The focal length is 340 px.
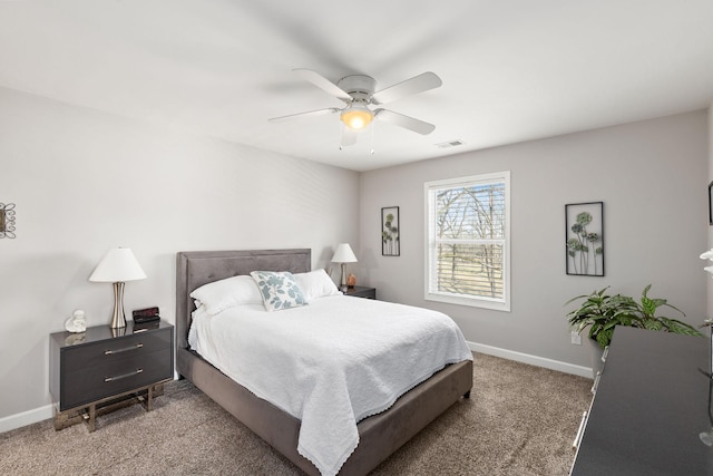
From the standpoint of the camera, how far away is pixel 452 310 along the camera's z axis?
4250mm

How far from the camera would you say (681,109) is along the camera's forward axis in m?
2.74

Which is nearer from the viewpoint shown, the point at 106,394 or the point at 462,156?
the point at 106,394

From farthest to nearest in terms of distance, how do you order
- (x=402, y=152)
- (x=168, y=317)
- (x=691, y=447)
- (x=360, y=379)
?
(x=402, y=152) > (x=168, y=317) > (x=360, y=379) > (x=691, y=447)

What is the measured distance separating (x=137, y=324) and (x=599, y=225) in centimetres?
419

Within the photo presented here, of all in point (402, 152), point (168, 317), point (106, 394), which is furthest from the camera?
point (402, 152)

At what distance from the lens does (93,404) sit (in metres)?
2.38

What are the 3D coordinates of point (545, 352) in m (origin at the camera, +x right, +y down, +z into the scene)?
(1.96, 1.19, 3.53)

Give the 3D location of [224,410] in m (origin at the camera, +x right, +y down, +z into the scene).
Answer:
(-1.04, 1.36, 2.68)

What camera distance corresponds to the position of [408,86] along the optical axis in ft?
6.16

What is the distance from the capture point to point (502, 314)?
3.84m

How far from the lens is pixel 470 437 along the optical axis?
7.59 ft

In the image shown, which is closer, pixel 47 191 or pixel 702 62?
pixel 702 62

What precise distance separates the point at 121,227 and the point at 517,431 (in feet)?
11.4

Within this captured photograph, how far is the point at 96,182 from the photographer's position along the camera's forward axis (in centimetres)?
278

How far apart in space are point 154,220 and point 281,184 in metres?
1.46

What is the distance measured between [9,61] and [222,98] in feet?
3.90

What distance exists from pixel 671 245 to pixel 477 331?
1.99 metres

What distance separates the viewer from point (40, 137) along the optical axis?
2535mm

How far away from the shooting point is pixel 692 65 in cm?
205

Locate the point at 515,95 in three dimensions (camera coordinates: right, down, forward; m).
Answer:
(1.16, -1.04, 2.48)

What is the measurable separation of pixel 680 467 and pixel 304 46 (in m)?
2.13

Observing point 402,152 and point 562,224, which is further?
point 402,152
